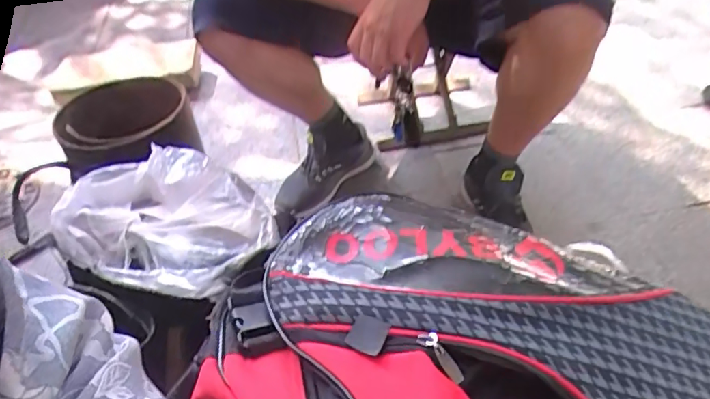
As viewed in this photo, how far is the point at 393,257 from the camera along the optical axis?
44.5 cm

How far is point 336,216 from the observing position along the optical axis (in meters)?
0.492

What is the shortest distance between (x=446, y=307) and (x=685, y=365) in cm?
18.9

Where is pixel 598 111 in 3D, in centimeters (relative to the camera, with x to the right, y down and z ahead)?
(64.8, -23.3, 144.4)

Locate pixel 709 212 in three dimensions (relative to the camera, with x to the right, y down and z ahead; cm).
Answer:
(70.2, 2.5, 107.4)

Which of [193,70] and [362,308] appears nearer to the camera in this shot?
[362,308]

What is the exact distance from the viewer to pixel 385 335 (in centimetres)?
39.0

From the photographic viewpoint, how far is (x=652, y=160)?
1.227 meters

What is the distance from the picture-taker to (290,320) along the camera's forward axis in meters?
0.416

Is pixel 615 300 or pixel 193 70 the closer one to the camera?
pixel 615 300

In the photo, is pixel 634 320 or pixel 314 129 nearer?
pixel 634 320

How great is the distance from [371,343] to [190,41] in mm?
1373

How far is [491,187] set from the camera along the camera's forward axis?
1114 mm

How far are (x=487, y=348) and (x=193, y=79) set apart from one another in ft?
4.541

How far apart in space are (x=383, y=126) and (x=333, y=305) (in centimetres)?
127.2

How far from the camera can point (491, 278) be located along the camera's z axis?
42.8cm

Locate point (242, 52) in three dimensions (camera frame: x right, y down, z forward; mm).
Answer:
(-199, -260, 962)

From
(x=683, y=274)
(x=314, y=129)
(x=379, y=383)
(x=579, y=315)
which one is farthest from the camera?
(x=314, y=129)

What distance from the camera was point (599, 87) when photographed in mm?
1471

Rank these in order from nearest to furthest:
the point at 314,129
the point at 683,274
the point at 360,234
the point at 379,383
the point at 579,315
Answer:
the point at 379,383
the point at 579,315
the point at 360,234
the point at 683,274
the point at 314,129

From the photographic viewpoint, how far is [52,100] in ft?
5.112

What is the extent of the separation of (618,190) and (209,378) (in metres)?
1.013
